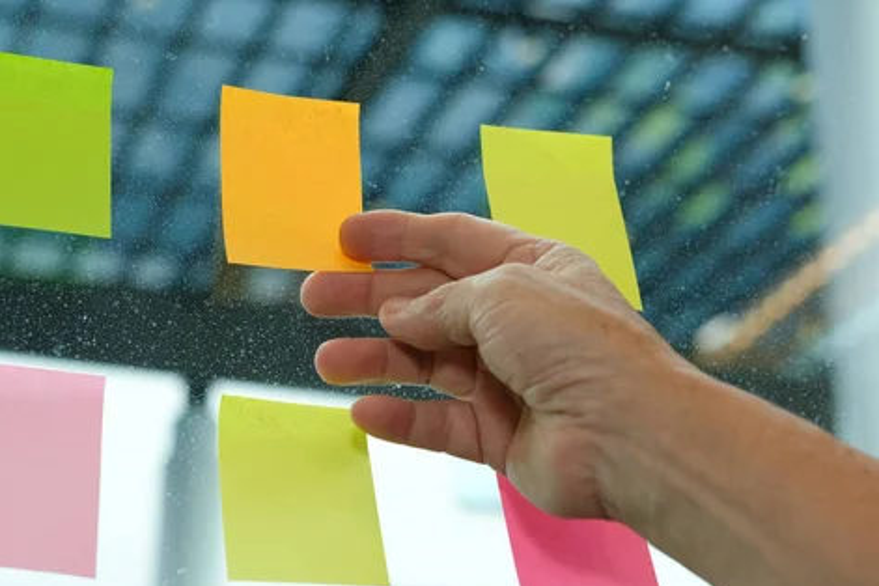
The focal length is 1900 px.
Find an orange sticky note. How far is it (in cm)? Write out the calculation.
Location: (288, 180)
Opposite edges: (279, 96), (299, 267)
Span in pixels = sqrt((299 - 279)^2 + (267 - 96)^2) = 172 px
Real span: about 7.3 cm
Distance = focal length * real span / span in pixels = 1900 * 7.3 / 172 = 80.6 cm
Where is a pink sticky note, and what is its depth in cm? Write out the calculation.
Location: (17, 469)
Opposite edges: (17, 366), (19, 568)
Span in pixels = sqrt((19 - 17)^2 + (568 - 366)^2) = 202 px
Real span: about 7.7 cm
Distance = focal length * real span / span in pixels = 1900 * 7.7 / 202 = 72.4 cm
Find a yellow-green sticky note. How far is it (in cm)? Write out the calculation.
Location: (297, 495)
Opposite edges: (245, 398), (344, 585)
Span in pixels = sqrt((344 - 245)^2 + (585 - 398)^2) = 212 px
Real span: about 8.3 cm
Distance = focal length * real span / span in pixels = 1900 * 8.3 / 212 = 74.4 cm
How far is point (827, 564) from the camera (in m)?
0.64
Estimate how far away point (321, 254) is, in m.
0.79
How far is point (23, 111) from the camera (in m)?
0.79
